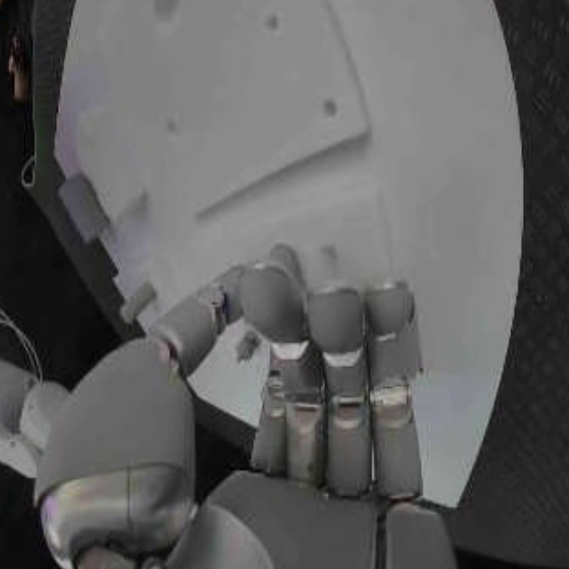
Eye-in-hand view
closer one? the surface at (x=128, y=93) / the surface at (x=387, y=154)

The surface at (x=387, y=154).

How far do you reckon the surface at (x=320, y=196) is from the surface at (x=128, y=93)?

About 0.133 m.

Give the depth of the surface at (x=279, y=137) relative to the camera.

About 0.097 m.

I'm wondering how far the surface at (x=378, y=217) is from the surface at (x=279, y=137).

About 0.046 m.

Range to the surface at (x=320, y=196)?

About 0.110 m.

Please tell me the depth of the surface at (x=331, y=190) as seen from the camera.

About 0.106 m.

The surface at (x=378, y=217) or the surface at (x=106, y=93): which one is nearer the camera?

The surface at (x=378, y=217).

